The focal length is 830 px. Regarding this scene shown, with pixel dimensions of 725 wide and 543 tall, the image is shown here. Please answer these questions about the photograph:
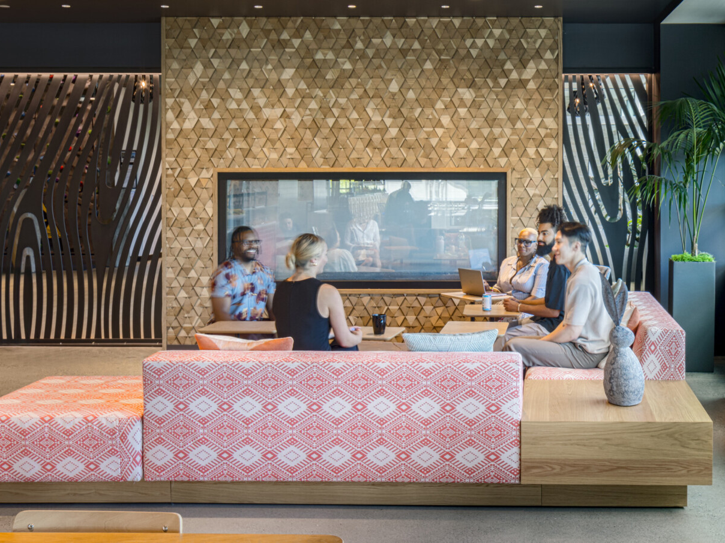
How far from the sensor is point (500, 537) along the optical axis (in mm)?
3439

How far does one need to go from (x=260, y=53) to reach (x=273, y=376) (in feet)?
15.2

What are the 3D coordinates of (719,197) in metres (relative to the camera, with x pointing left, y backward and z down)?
(-3.17, -7.40, -0.66)

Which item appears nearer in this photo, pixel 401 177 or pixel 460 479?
pixel 460 479

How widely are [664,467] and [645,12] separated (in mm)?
4977

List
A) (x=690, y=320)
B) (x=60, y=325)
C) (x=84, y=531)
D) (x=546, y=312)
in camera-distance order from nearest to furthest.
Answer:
(x=84, y=531) → (x=546, y=312) → (x=690, y=320) → (x=60, y=325)

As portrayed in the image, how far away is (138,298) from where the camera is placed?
8063 millimetres

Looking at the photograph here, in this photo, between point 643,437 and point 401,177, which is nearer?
point 643,437

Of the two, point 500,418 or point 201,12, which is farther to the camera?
point 201,12

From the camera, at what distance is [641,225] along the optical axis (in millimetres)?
7866

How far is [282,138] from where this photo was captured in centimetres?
757

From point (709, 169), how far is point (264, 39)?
4.15 metres

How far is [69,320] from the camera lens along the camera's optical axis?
805 cm

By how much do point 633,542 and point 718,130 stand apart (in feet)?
15.1

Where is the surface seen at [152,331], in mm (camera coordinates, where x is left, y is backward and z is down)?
(2066, -8089, 594)

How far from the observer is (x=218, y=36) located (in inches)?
297

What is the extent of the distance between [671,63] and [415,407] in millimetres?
5208

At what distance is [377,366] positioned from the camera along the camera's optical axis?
3.64 meters

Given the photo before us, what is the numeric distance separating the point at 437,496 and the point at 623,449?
2.79ft

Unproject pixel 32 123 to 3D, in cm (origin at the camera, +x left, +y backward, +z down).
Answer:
(320, -794, -144)

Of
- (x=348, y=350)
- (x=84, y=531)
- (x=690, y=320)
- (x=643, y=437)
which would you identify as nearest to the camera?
(x=84, y=531)

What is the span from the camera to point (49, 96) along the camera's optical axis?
7.95 m

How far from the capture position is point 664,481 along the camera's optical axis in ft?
11.8
